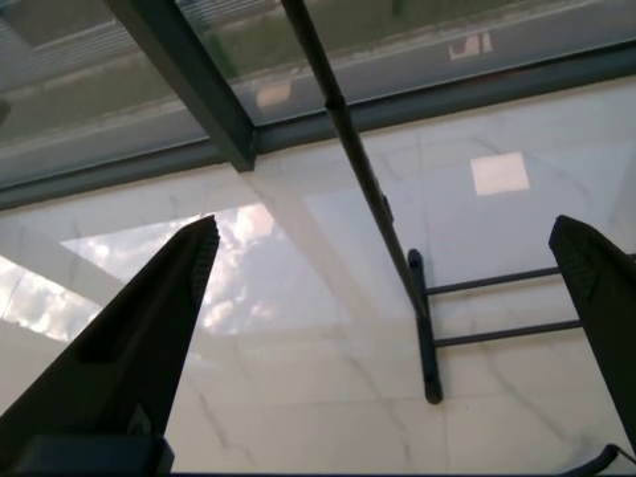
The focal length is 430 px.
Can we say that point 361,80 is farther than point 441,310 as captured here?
Yes

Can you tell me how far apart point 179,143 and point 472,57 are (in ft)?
3.505

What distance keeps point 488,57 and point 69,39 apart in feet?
4.124

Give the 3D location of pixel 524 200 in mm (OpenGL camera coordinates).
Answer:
(569, 104, -1156)

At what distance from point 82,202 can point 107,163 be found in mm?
186

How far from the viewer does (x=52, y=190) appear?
1784mm

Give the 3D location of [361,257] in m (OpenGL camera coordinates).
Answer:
(0.126, -0.055, -1.243)

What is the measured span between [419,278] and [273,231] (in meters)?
0.507

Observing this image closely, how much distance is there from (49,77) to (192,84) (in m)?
0.521

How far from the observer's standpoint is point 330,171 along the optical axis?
56.46 inches

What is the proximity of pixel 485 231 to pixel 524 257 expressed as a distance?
0.407 ft

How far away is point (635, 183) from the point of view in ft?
3.527

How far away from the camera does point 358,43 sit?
130.7 centimetres

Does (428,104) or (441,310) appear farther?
(428,104)

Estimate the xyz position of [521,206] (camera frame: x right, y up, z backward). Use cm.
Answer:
(55.9, 8.9, -115.0)

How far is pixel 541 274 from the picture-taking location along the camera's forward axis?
103.4 centimetres

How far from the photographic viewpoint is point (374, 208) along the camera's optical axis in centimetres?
66.2

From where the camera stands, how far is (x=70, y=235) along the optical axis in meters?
1.700

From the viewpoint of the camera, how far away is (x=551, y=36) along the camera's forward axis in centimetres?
124.7

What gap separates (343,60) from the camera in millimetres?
1358
